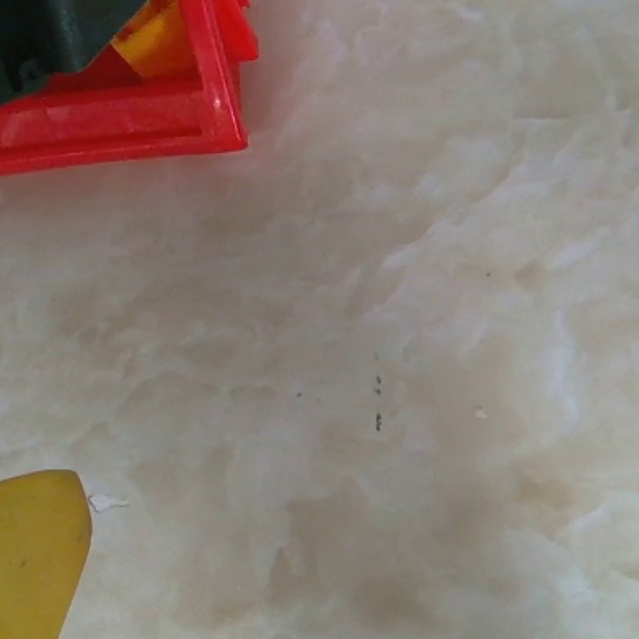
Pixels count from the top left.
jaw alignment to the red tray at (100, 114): 11.5 centimeters to the left, 1.6 centimeters up.
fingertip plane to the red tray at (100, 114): 17.7 centimeters.
